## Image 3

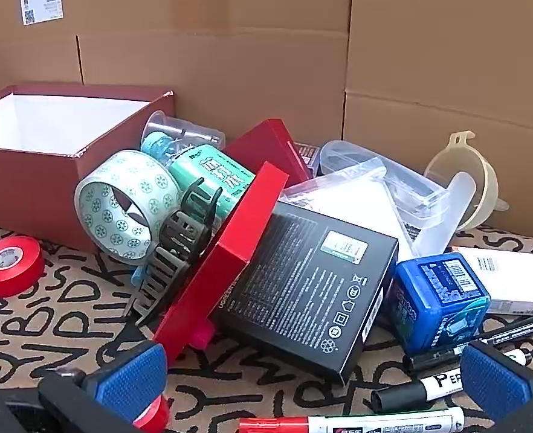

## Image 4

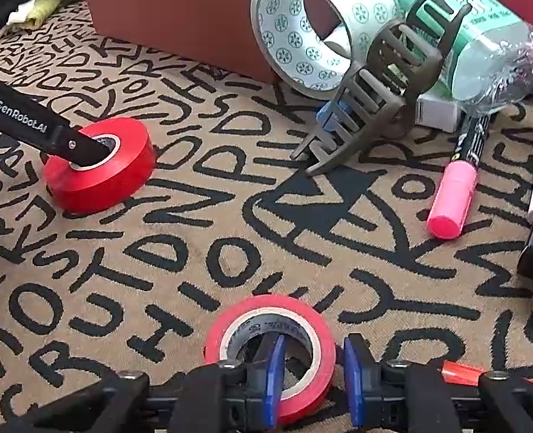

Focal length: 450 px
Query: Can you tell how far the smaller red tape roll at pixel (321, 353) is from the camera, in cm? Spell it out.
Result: thirteen centimetres
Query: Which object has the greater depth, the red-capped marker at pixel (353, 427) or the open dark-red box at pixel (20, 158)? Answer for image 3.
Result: the open dark-red box
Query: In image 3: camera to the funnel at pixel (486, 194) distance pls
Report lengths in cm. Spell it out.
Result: thirty-eight centimetres
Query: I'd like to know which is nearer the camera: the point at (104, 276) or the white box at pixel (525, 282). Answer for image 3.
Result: the white box at pixel (525, 282)
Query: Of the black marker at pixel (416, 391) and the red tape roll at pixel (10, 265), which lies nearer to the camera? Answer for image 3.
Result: the black marker
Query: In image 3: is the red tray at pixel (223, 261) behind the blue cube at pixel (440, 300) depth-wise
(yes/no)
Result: no
